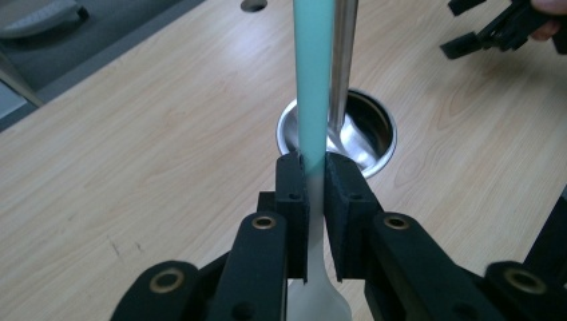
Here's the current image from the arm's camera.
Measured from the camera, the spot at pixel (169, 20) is 1658 millimetres away.
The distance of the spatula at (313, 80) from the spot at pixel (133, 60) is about 487 millimetres.
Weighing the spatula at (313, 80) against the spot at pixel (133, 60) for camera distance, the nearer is the spatula at (313, 80).
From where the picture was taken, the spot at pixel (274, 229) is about 69 millimetres away.
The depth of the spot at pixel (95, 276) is 305 millimetres.
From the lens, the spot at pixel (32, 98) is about 1300 millimetres away.
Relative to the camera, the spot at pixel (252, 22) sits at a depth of 493 millimetres.
